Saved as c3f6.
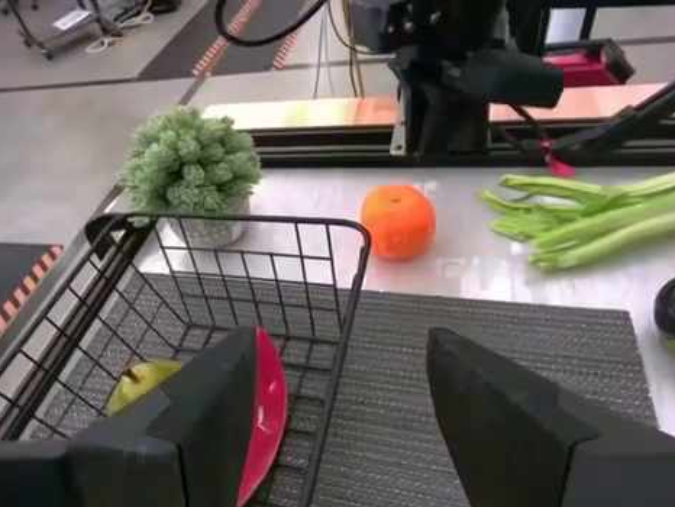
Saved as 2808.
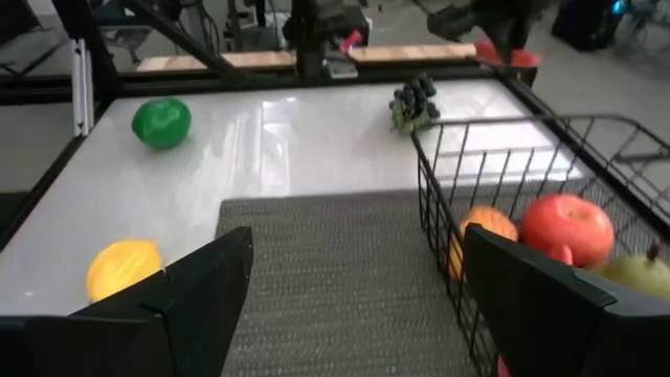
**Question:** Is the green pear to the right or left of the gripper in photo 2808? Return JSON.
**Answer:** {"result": "right"}

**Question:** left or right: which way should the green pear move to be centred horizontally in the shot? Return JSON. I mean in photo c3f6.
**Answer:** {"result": "right"}

